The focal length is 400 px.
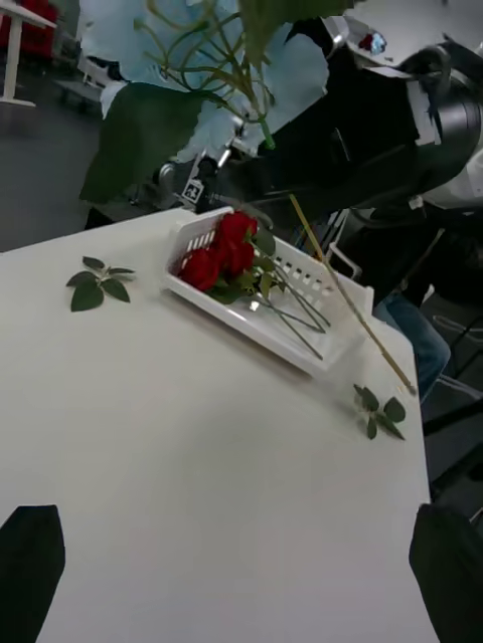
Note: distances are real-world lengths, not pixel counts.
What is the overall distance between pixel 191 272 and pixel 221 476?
383 mm

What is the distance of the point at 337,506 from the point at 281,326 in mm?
368

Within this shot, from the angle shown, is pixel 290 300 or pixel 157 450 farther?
pixel 290 300

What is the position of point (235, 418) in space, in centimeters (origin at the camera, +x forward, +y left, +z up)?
(52.0, 0.4, -12.8)

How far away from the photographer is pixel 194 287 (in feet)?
2.338

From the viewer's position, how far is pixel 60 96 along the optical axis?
193.26 inches

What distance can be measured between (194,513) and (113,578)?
9.5cm

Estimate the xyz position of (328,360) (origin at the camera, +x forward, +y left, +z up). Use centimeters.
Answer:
(70.0, -15.8, -6.8)

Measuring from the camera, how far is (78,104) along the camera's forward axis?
4.976 metres

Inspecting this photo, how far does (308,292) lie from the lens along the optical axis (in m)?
0.864

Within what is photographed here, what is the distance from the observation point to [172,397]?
0.502 metres

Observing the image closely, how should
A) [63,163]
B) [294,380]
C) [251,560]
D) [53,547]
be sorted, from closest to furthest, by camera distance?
[53,547] < [251,560] < [294,380] < [63,163]

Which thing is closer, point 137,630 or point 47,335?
point 137,630

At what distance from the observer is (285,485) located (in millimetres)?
464

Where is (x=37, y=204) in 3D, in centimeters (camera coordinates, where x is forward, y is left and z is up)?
(243.6, 125.3, 73.2)

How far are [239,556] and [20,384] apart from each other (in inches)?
11.32

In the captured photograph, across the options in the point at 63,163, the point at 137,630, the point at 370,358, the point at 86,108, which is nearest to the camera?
the point at 137,630

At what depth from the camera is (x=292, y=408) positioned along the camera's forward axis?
58.7 centimetres

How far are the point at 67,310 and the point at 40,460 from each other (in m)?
0.242

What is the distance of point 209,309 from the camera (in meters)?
0.663

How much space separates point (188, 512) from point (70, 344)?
0.258 metres

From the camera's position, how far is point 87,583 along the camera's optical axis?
0.304 m

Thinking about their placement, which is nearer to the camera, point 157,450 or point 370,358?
point 157,450
